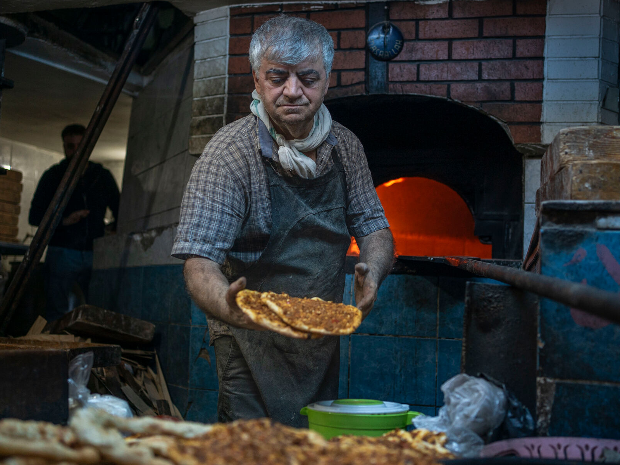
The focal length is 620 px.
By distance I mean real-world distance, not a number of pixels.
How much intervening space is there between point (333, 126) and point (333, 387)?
42.6 inches

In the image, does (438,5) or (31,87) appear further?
(31,87)

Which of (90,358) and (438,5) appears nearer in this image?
(90,358)

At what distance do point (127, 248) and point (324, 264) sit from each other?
2860 mm

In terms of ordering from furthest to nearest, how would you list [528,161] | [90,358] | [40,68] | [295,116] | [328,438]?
[40,68]
[528,161]
[295,116]
[90,358]
[328,438]

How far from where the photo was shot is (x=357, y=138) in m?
2.64

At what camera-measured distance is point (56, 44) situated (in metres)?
4.74

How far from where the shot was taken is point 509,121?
3666mm

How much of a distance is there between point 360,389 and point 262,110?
2003 mm

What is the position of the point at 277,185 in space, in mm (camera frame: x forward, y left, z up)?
(2390, 126, 183)

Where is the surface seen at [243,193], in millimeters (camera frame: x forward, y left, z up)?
(2316, 250, 147)

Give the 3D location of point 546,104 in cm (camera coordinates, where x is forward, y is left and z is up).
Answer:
(364, -139, 75)

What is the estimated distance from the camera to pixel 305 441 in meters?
1.19

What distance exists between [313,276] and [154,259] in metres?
2.34

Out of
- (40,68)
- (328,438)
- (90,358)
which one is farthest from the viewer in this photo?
(40,68)

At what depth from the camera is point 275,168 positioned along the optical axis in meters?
2.40

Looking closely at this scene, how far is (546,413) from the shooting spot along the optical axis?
1572 millimetres

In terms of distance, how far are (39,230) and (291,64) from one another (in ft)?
8.81

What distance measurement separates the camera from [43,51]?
15.9 ft

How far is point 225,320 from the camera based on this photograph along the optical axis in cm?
184

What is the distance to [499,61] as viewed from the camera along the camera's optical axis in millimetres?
3712

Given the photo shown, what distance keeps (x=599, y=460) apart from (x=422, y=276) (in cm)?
234

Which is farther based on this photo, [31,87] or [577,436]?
[31,87]
